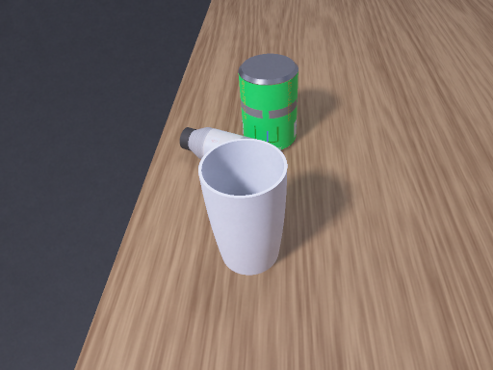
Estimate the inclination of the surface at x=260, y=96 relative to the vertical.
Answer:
0°
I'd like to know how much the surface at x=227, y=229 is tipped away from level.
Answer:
87°
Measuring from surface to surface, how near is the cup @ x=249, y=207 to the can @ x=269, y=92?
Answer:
4.8 inches
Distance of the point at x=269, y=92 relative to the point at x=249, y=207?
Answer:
7.8 inches
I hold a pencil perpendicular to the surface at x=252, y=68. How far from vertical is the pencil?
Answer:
0°
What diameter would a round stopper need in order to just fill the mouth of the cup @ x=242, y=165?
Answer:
2.8 inches
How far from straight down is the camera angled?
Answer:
46°
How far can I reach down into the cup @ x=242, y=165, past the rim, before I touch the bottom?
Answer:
4.6 inches
